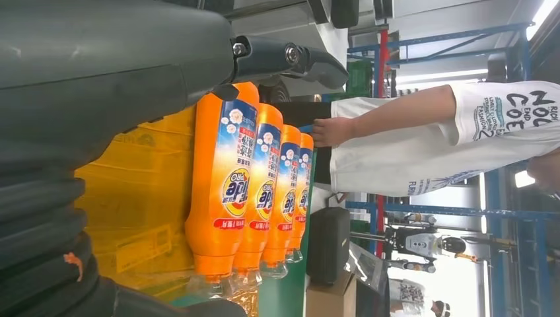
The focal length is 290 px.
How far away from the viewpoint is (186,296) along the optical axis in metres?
0.407
